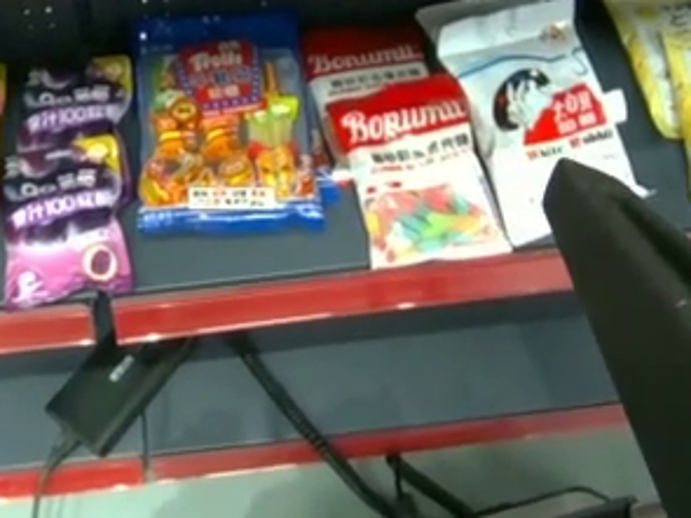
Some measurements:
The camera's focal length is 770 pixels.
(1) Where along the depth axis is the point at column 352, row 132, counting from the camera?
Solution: The depth is 69.1 cm.
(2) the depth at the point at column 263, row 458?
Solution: Close to 99.6 cm.
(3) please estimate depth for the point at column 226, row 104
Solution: I'd estimate 69.5 cm.
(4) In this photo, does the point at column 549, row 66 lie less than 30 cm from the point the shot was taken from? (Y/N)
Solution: N
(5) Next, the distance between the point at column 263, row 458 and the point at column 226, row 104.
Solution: They're about 50.0 cm apart.
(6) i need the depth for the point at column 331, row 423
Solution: I'd say 101.7 cm.
